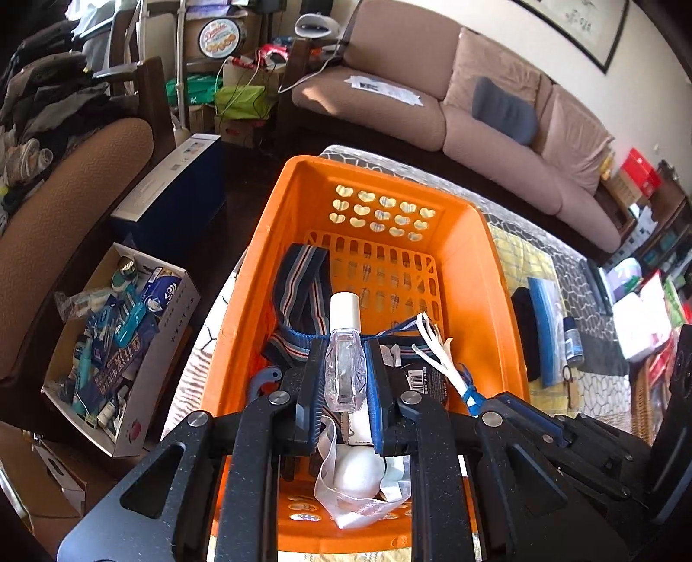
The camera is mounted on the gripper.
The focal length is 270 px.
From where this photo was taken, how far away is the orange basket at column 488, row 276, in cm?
24.7 cm.
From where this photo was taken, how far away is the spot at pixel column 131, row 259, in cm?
47.1 cm.
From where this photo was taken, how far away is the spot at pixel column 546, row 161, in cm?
108.2 cm.
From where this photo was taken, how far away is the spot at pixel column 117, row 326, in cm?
38.1 cm.
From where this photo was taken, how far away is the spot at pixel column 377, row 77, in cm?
105.4 cm.
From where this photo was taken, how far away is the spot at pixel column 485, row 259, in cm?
25.8 cm.
